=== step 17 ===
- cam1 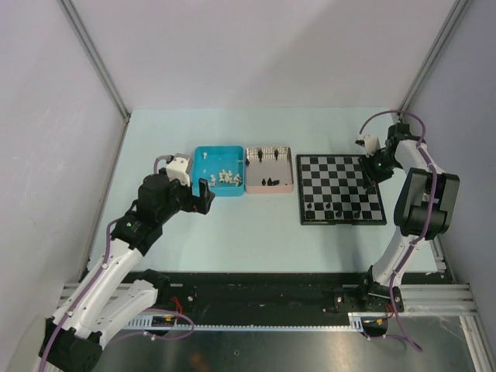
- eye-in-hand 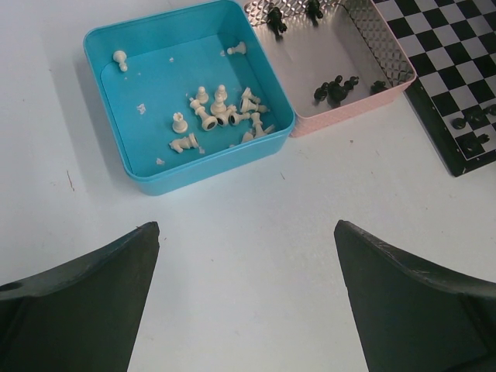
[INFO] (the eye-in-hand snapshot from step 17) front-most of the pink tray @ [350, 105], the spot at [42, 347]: The spot at [42, 347].
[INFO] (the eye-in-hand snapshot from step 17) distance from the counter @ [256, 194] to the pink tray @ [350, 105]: 5.9 inches.
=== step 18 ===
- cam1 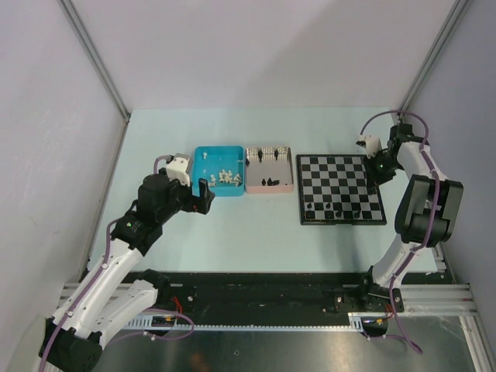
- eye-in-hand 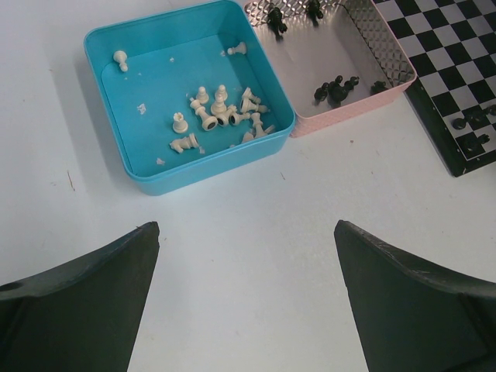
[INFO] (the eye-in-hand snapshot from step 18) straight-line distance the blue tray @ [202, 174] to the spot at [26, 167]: 7.7 inches.
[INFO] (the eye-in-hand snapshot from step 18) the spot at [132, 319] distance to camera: 4.6 inches.
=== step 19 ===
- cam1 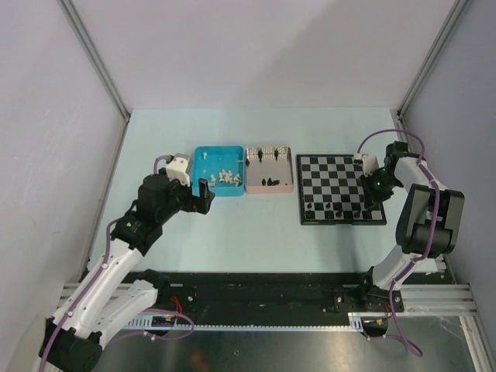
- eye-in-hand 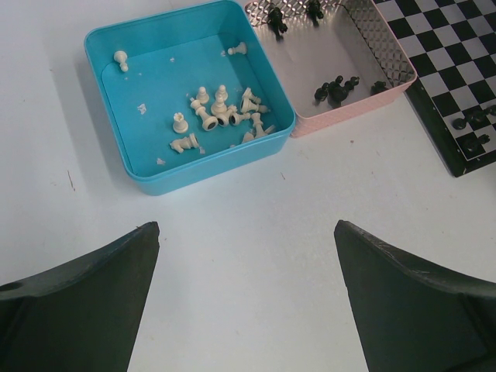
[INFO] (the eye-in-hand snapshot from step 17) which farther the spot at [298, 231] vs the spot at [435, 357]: The spot at [298, 231].
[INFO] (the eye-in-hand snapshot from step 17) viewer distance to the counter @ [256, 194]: 13.9 inches.
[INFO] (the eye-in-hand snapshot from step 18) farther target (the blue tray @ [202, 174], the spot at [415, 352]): The blue tray @ [202, 174].
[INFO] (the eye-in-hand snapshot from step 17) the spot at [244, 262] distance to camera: 13.0 inches.
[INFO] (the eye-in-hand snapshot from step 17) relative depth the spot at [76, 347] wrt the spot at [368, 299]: -1.2 inches.
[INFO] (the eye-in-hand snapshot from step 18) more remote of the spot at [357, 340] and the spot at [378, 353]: The spot at [357, 340].
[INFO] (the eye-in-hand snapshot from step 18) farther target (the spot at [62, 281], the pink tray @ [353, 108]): The pink tray @ [353, 108].
